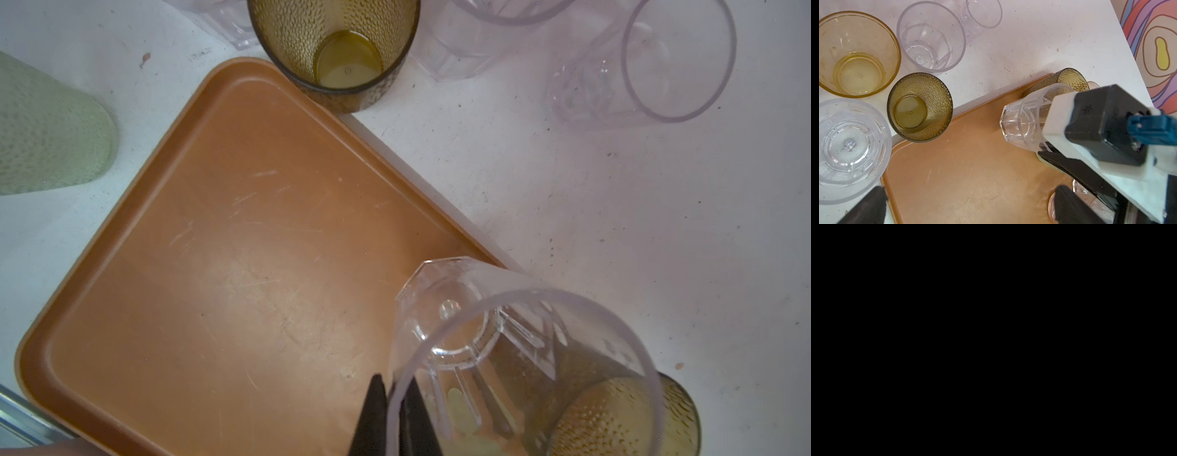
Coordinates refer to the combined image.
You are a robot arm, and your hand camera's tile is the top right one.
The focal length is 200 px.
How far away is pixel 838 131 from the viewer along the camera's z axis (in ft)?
0.749

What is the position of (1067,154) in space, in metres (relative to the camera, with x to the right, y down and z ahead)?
(0.044, 0.025, 0.144)

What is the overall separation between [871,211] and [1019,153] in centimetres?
31.1

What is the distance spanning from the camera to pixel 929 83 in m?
0.239

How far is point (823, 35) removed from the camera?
169 mm

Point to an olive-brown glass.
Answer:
[919, 106]

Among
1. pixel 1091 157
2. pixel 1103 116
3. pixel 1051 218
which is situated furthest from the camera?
pixel 1051 218

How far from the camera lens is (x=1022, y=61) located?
413mm

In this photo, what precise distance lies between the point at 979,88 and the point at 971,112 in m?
0.045

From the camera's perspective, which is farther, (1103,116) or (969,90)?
(969,90)

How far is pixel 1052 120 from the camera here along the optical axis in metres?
0.140

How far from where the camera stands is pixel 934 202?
28.9 cm

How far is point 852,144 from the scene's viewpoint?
0.237 m

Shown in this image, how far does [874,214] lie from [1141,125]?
5.01 inches

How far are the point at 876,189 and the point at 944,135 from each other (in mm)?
221

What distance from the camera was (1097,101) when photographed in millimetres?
117

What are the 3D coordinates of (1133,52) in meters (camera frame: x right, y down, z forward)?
(0.433, -0.186, 0.706)

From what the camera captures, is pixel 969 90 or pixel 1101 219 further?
pixel 969 90
